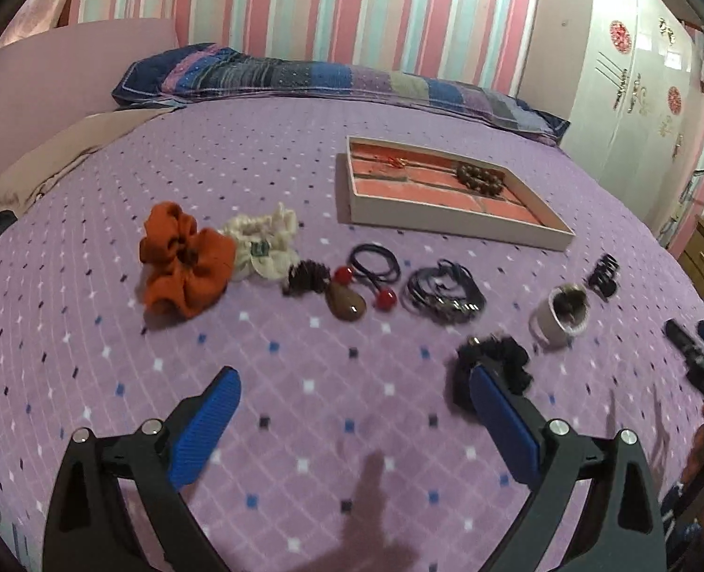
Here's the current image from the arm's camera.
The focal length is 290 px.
> Is the separation between the purple bedspread near (306, 444) and the camera under 6cm? Write 1 for yes and 0 for no.
0
> How far apart are the purple bedspread near (306, 444) and the spot at (314, 190) in real space, point to point?
30.5cm
> Need to know if the spot at (404, 210) is further from the camera than the spot at (484, 468). Write 1 for yes and 0 for no.
1
> How far away from the viewer does the spot at (524, 74) sit?
129.0cm
> How much further away from here is the spot at (314, 190) than the spot at (404, 221)?
5.1cm
